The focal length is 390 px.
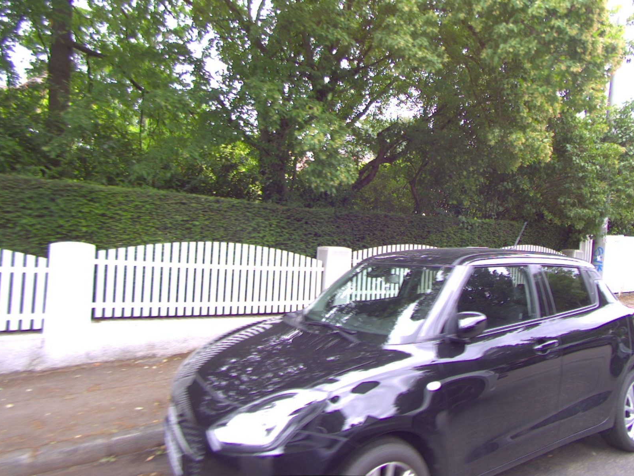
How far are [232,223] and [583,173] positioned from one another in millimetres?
7168

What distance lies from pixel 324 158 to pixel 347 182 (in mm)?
453

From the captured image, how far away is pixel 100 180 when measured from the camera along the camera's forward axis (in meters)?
6.26

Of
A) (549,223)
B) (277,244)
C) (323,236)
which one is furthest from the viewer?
(549,223)

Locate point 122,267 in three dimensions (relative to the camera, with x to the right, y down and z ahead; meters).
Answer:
(-2.37, 0.35, 4.77)

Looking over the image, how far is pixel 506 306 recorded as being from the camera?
2859mm

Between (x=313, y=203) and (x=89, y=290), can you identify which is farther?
(x=313, y=203)

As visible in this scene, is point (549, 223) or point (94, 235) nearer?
point (94, 235)

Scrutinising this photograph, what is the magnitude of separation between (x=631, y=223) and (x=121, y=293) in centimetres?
1420

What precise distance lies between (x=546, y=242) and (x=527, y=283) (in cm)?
810

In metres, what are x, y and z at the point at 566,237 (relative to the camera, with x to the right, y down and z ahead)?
(6.36, -0.01, 9.87)

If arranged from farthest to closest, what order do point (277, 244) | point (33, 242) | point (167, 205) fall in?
point (277, 244) > point (167, 205) > point (33, 242)

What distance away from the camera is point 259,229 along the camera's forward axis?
6012 millimetres

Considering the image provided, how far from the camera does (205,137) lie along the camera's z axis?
596cm

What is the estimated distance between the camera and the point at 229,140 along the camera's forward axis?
618 centimetres

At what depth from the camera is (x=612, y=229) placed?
445 inches

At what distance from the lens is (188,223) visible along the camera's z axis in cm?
550

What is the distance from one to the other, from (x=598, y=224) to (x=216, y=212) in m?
9.20

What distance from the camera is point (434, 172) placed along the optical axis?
8320 millimetres

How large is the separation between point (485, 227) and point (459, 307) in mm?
5132

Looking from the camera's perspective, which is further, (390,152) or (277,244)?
(390,152)

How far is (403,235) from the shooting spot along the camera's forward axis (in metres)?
7.44

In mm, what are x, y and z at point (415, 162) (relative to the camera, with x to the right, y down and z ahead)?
(2518, -1842, 9933)
